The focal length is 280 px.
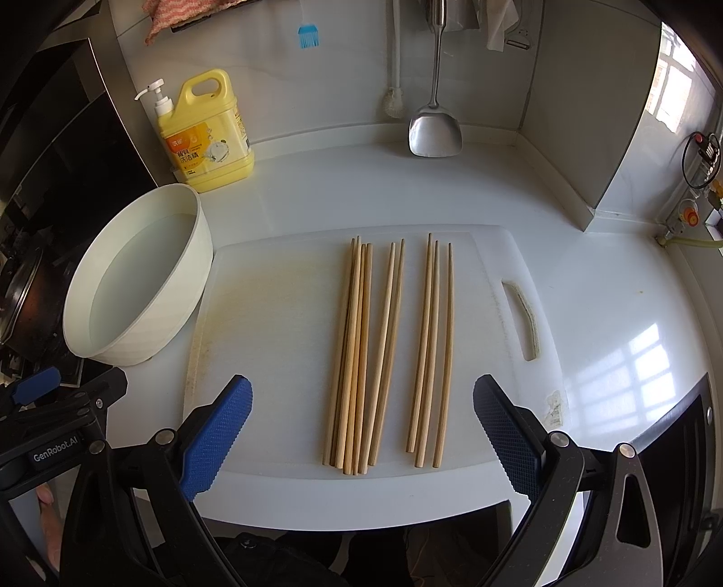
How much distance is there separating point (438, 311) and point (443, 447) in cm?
12.9

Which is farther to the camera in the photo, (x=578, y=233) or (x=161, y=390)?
(x=578, y=233)

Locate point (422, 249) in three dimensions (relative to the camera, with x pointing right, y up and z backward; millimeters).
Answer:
(68, 68, -311)

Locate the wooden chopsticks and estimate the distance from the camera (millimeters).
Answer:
[384, 352], 251 millimeters

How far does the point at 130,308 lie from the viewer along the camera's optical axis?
0.286 m

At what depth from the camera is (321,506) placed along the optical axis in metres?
0.193

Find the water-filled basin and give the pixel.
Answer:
[136,289]

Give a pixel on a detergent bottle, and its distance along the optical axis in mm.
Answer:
(210, 136), 335 mm

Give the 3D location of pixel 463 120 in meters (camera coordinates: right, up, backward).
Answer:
(0.198, 0.373, -0.433)

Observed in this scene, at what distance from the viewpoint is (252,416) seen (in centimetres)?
23.1

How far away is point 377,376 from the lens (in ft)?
0.780

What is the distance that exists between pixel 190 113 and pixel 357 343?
0.425 meters

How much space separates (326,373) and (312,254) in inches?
5.59

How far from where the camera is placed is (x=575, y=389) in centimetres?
22.8

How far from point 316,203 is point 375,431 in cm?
31.1

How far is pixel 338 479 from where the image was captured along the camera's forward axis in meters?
0.203

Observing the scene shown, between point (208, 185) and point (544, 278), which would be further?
point (208, 185)

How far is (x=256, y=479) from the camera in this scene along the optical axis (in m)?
0.205

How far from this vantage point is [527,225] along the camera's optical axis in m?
0.345

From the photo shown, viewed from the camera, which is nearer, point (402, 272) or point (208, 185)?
point (402, 272)

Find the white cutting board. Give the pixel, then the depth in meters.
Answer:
(271, 316), 0.280 meters
